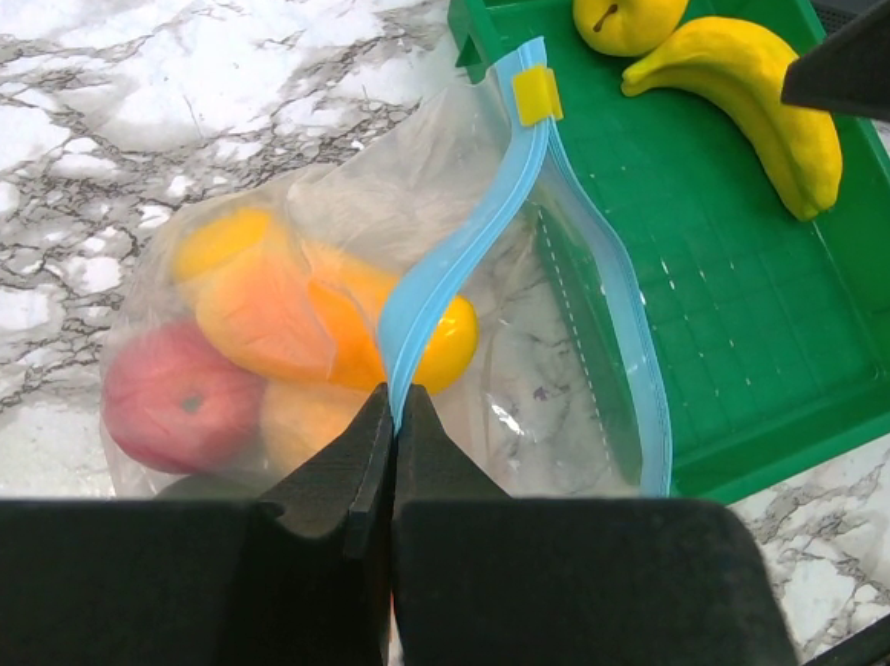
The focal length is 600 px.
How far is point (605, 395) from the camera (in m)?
0.376
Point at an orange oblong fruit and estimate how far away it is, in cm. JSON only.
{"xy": [290, 306], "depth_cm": 24.6}
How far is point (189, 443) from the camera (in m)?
0.264
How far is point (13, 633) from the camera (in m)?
0.029
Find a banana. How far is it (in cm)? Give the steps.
Position in the image: (732, 62)
Endpoints: (667, 40), (841, 166)
Size in pixels = sqrt((841 - 667)**2 + (166 - 40)**2) = 215 px
Real size ~ 13.9 cm
Depth = focal length * real size / size in pixels = 600 * 13.9 / 215 = 38.8 cm
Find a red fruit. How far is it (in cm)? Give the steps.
Position in the image: (176, 404)
Endpoints: (118, 354), (236, 452)
Size in pixels = sqrt((236 - 118)**2 + (452 - 354)**2) = 153 px
Real size ~ 7.1 cm
Depth = focal length * real size / size in pixels = 600 * 7.1 / 153 = 27.8 cm
